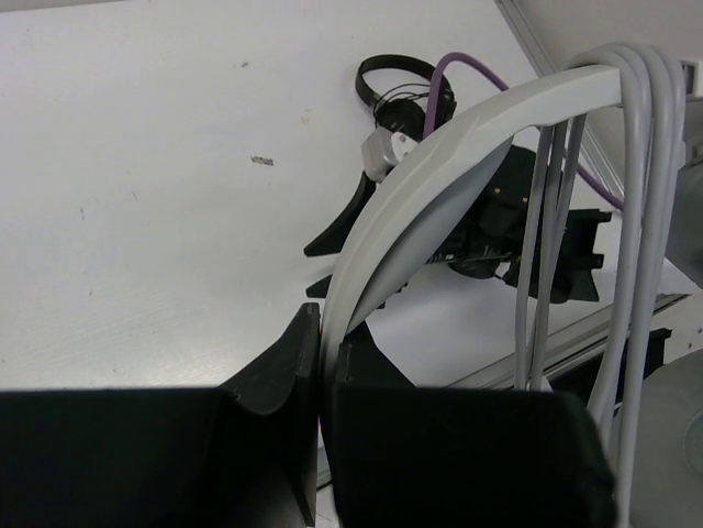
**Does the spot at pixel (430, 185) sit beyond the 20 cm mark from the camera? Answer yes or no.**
no

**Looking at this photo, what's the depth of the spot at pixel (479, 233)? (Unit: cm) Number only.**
39.1

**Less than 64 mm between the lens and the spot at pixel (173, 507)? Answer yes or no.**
yes

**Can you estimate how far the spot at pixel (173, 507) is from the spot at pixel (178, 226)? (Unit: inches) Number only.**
22.4

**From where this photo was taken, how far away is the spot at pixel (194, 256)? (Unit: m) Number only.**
0.550

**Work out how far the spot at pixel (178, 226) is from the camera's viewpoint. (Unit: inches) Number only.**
21.9

